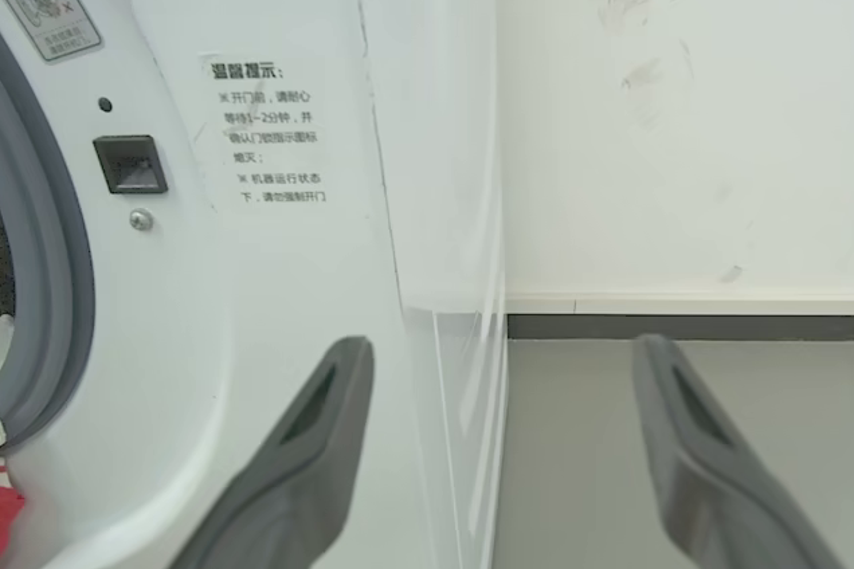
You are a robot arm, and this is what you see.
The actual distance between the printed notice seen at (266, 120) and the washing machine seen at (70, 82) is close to 81 millimetres.
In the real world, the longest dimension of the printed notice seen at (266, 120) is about 49 millimetres.
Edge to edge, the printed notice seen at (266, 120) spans 33 millimetres.
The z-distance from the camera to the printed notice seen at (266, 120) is 211 millimetres.
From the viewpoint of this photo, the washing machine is 230 millimetres away.
